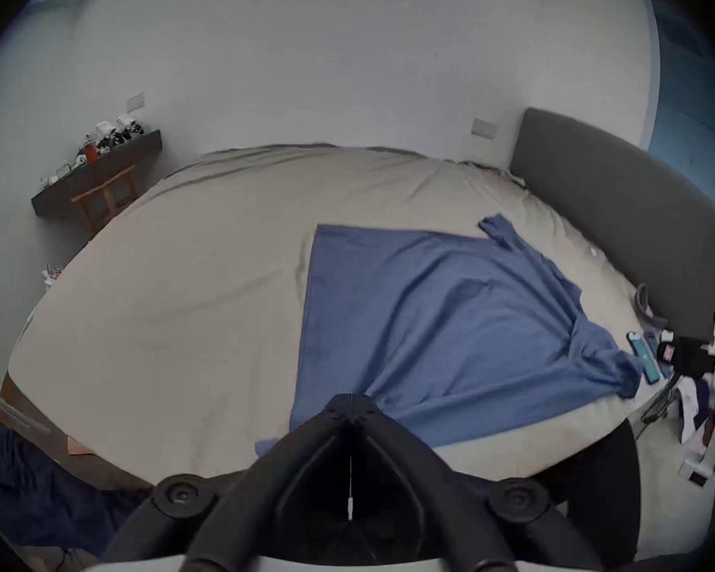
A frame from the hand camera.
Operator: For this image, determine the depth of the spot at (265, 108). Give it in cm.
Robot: ~105.8 cm.
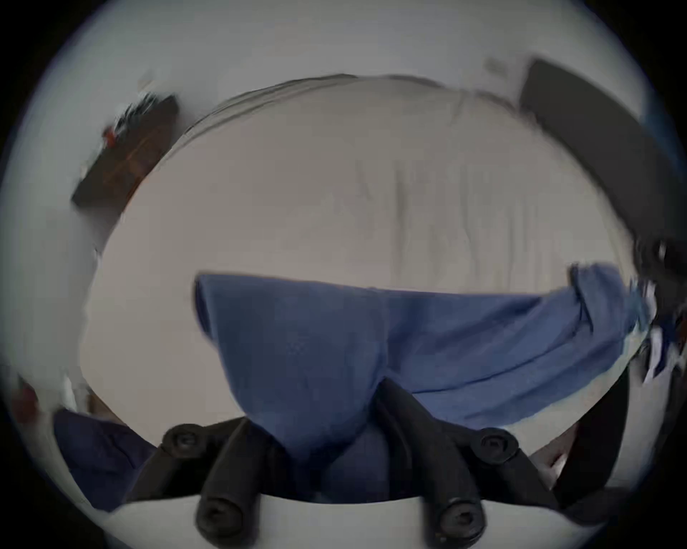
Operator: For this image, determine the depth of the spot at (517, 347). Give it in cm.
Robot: ~16.6 cm.
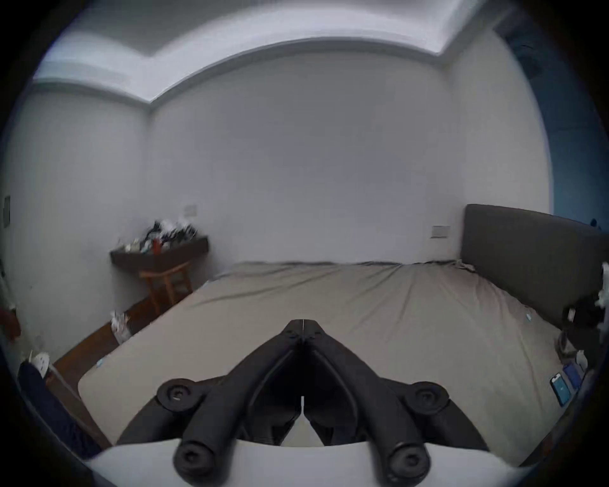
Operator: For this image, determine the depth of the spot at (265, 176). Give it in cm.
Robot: ~131.8 cm.
